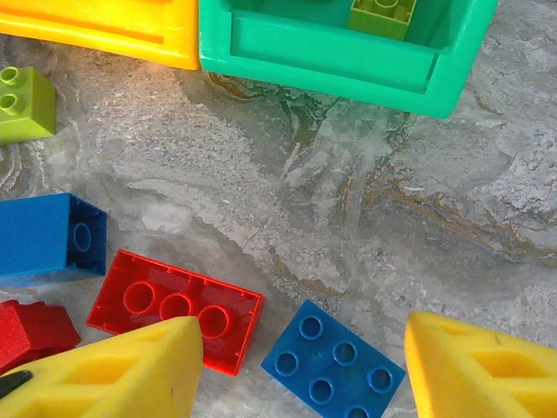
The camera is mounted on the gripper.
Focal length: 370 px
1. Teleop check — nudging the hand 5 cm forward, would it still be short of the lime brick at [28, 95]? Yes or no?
Yes
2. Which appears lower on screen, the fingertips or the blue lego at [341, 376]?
The blue lego at [341, 376]
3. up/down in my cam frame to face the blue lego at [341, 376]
Down
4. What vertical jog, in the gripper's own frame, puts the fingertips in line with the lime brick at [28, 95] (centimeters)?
4.0 cm up
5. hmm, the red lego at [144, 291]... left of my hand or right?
Left
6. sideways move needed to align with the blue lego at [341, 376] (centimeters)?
1.5 cm right
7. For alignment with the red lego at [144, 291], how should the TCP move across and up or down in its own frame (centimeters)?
6.6 cm left; 3.0 cm down
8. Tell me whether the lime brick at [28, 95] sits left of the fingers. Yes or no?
Yes
